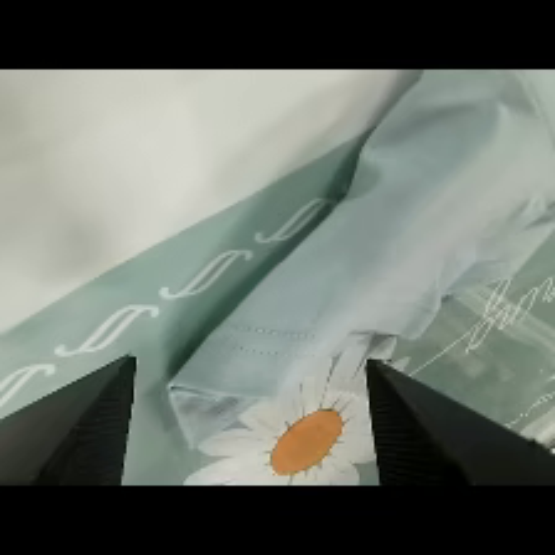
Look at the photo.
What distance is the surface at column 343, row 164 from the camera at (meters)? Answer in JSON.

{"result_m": 0.194}

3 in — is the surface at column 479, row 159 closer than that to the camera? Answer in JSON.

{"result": false}

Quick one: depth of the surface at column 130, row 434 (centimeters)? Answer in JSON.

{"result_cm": 20.6}

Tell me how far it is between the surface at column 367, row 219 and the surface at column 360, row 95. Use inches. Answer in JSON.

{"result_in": 1.5}

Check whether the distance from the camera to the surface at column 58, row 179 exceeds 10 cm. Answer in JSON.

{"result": true}

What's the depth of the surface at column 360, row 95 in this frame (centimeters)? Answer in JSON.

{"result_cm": 18.3}

